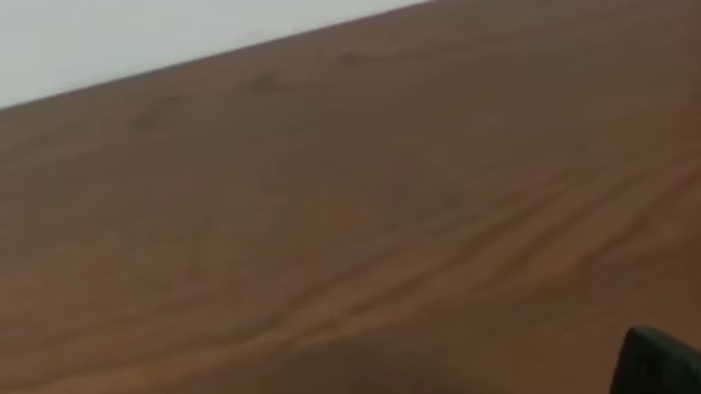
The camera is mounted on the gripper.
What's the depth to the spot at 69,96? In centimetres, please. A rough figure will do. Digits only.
56
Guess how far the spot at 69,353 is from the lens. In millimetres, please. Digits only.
335
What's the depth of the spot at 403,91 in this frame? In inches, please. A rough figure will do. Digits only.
20
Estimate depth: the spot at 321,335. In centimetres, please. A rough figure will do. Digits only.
33
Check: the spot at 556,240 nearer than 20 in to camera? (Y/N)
Y.
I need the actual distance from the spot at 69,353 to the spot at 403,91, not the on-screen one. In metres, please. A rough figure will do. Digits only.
0.28
